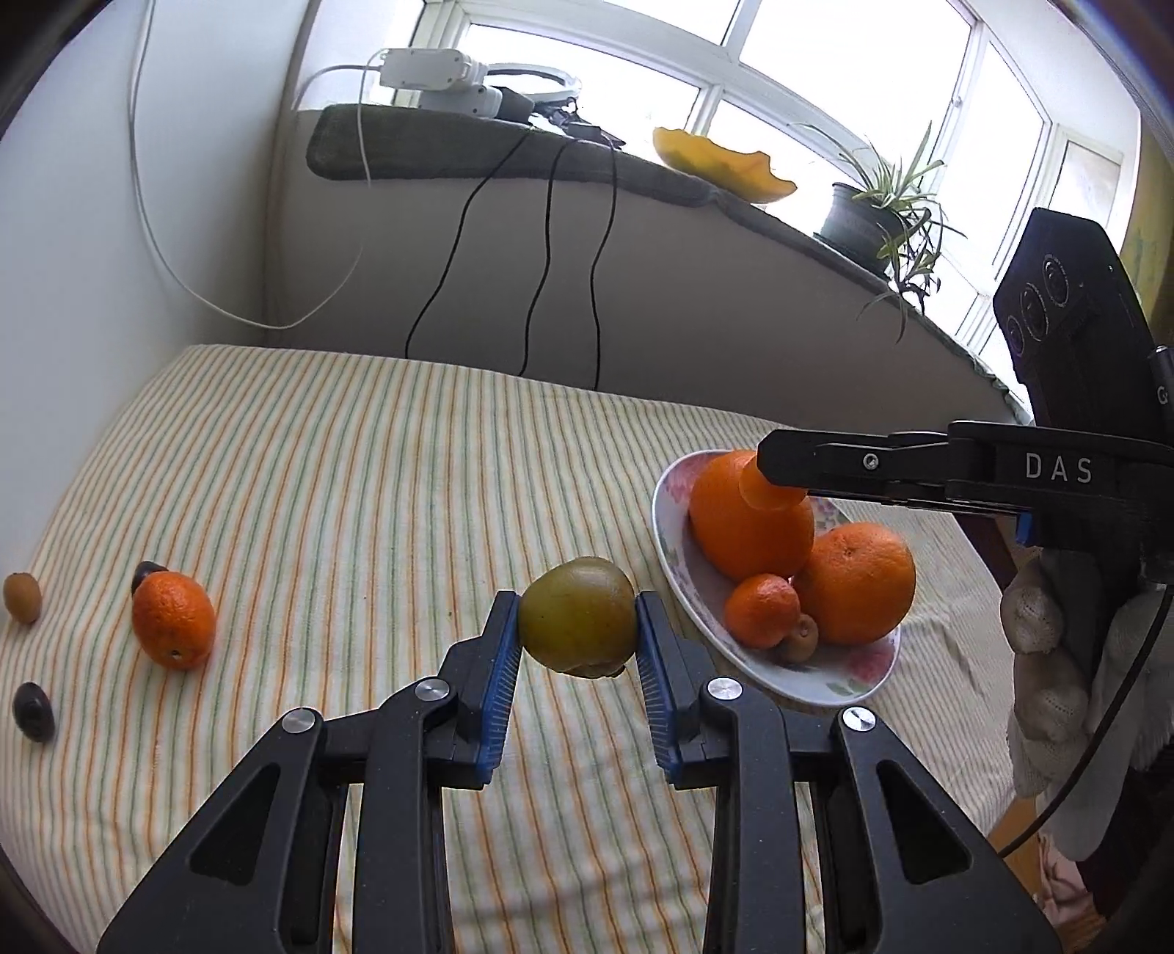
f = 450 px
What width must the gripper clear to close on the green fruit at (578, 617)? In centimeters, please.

3.0

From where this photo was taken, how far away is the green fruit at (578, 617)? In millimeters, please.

106

